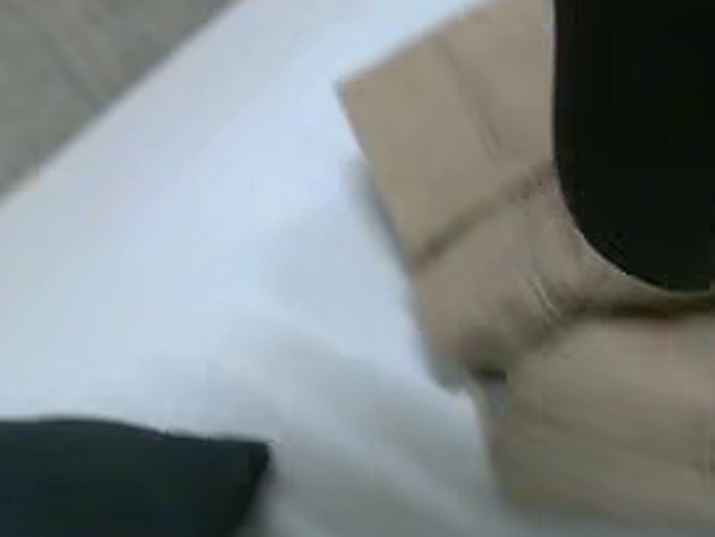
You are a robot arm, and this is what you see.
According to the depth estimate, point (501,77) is 31.1 cm from the camera.
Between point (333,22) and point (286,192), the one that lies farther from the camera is point (333,22).
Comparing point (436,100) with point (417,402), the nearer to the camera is point (417,402).
